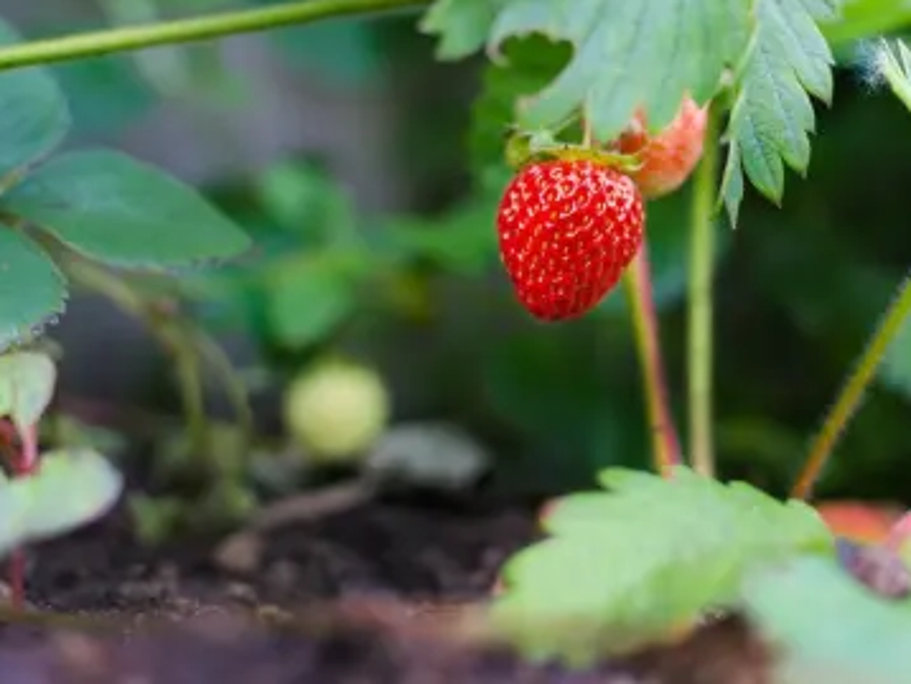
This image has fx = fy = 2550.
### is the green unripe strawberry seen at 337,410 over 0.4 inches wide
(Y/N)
Y

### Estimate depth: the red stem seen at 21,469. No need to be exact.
Roughly 14 inches from the viewpoint.

